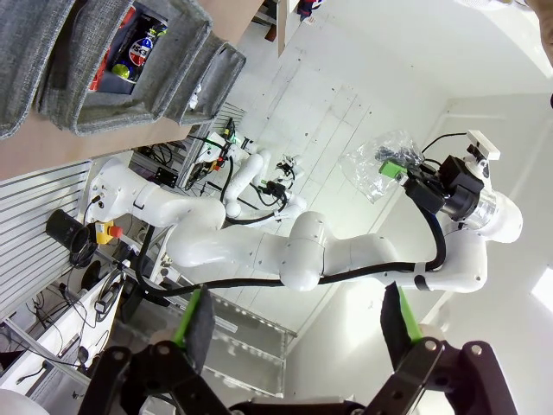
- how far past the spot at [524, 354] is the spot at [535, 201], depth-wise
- roughly 0.36 m
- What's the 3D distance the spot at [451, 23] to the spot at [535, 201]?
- roughly 1.37 m
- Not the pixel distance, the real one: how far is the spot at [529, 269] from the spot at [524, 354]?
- roughly 0.51 m
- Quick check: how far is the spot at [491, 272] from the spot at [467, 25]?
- roughly 1.70 m
